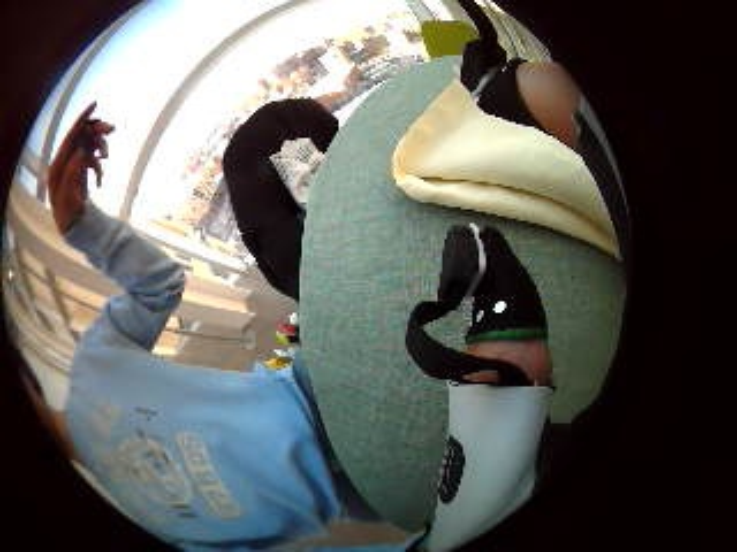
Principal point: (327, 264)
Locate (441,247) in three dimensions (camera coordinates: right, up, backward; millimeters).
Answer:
(97, 14, -135)

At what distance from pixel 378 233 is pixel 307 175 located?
17.77 inches

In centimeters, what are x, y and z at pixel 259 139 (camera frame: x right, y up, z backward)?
(-21.8, 40.5, -47.8)

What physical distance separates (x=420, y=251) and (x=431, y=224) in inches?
1.15

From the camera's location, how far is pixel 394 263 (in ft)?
0.524

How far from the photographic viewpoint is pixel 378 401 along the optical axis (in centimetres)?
12.7

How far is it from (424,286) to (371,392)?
0.104m

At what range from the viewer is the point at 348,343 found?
165mm

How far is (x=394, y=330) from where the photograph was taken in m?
0.141

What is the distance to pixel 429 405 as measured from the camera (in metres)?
0.101

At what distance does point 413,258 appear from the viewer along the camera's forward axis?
0.491 ft

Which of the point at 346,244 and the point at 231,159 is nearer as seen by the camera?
the point at 346,244

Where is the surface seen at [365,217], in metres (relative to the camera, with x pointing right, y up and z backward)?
(0.044, 0.054, -0.200)

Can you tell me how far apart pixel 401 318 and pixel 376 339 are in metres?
0.030

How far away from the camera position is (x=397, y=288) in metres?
0.151

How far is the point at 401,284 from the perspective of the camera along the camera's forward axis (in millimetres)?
150

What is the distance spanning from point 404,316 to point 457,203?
10.5 centimetres

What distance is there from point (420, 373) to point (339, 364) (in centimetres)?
7.8

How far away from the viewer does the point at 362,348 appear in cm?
15.4
